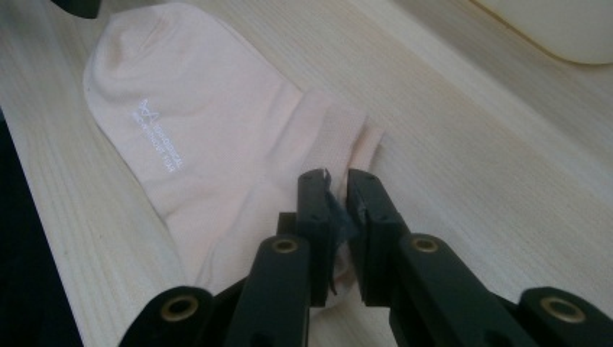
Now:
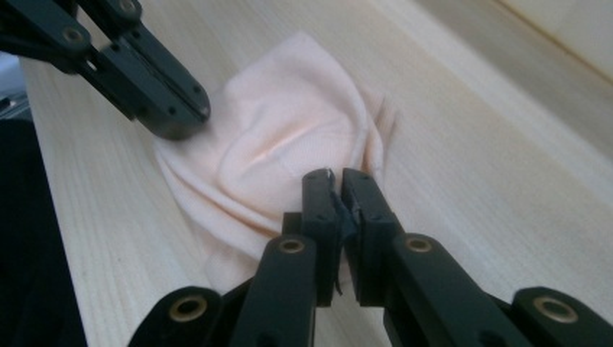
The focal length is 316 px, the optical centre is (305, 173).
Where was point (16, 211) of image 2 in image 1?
out of view
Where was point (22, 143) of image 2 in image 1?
out of view
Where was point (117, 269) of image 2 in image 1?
[99, 245]
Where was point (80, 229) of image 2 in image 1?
[58, 211]
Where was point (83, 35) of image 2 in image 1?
moved
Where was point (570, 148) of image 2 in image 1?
[512, 109]
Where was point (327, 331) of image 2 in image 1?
hidden
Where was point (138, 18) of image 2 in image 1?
moved
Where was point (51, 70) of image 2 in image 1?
[15, 59]
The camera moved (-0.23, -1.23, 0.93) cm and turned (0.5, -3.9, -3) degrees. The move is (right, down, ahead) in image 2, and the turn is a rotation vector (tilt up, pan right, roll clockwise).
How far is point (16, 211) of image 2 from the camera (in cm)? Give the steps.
In image 1: out of view, so can't triangulate
Depth by eye ≈ 24.0 cm
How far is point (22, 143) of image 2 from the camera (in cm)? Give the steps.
In image 1: out of view, so can't triangulate
Depth by eye ≈ 26.8 cm
